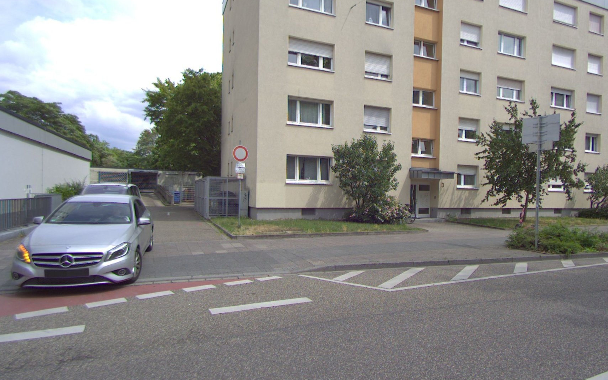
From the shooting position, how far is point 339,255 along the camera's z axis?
834cm

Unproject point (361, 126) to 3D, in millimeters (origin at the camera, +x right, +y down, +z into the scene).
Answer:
(3033, -3218, 18597)

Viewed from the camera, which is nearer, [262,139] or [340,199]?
[262,139]

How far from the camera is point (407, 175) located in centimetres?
1964

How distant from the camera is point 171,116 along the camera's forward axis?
89.0ft

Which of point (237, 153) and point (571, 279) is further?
point (237, 153)

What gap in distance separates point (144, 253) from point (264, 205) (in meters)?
8.86

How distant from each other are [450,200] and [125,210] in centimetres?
1817

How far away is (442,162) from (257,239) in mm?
14157

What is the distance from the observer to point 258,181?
16.6 metres

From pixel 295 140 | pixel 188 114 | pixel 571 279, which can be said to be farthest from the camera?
pixel 188 114

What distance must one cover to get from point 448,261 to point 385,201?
8.07 metres

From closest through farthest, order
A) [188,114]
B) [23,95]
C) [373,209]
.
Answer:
[373,209]
[188,114]
[23,95]

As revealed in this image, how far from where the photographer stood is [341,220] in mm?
14909

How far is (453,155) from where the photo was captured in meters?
20.8

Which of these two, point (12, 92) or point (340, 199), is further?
point (12, 92)

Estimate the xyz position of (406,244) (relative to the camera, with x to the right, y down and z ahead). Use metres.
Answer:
(2.98, 1.51, 10.08)

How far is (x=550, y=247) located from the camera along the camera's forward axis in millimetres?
9896

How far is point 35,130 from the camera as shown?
1776cm

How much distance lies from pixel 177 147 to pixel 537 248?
24.3 meters

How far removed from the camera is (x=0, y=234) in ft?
32.8

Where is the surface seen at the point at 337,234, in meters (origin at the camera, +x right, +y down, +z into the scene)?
(1.16, 1.47, 12.03)

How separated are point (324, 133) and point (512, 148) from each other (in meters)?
9.92
